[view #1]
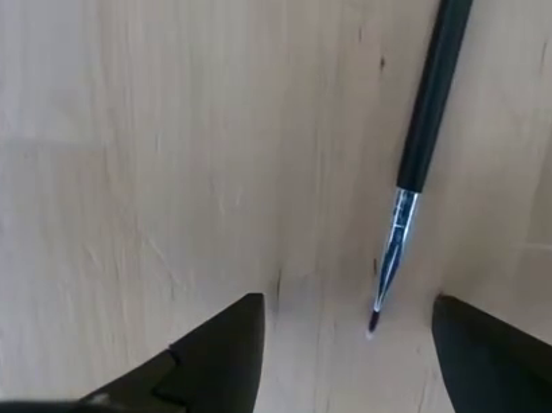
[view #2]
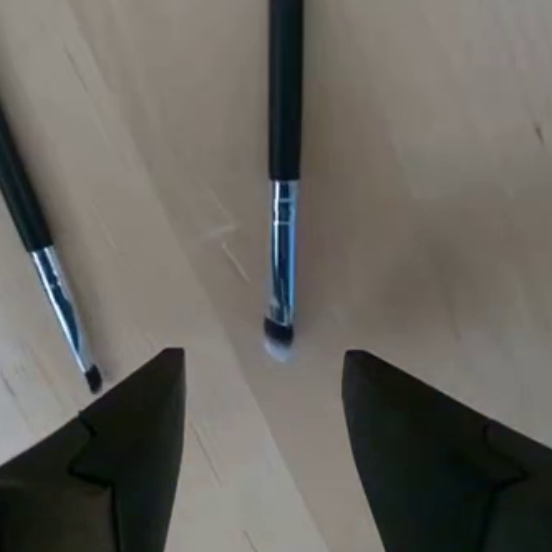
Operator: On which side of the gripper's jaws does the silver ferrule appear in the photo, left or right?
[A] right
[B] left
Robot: [B]
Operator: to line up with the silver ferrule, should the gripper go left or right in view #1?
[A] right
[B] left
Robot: [A]
